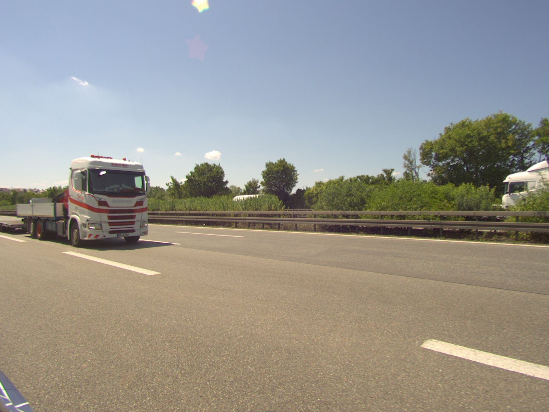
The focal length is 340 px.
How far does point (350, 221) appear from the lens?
1741 cm

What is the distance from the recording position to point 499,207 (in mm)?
14477

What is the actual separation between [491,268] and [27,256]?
13525 mm

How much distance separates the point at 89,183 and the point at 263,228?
1041 cm

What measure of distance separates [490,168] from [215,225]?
27.4 metres

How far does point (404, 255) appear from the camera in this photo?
1014cm

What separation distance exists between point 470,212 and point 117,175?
599 inches

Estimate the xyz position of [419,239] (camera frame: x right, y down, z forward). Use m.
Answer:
(6.01, 1.37, 14.44)

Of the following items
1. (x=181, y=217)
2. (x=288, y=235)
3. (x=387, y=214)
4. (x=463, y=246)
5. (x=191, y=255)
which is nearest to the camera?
(x=191, y=255)

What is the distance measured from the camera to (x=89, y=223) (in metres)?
14.4

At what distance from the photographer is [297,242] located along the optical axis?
1404cm

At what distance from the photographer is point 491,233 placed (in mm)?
15682

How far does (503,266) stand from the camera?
26.9ft

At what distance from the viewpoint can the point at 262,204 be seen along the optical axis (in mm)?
22927

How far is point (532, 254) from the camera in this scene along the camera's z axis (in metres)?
10.1

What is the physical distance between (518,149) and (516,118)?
3.14 metres

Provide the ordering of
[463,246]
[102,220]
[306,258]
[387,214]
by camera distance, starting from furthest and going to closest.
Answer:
[387,214] > [102,220] > [463,246] > [306,258]

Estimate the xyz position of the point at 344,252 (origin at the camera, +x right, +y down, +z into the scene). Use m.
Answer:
(2.23, 1.44, 11.02)

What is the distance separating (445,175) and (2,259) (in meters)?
38.3

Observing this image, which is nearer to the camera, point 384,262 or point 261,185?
point 384,262

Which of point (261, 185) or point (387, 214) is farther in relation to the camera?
point (261, 185)

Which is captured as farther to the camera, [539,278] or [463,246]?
[463,246]

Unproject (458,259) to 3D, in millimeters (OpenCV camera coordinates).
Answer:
(4909, 1382, 9287)
